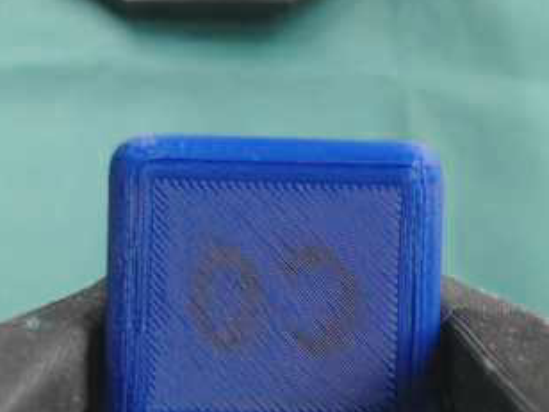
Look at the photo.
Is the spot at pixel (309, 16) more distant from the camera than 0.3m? Yes
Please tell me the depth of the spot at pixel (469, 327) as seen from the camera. 13.9cm
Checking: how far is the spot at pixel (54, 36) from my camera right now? 58.2cm
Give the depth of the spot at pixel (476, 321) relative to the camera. 14.2cm
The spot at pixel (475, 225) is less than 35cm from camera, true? No
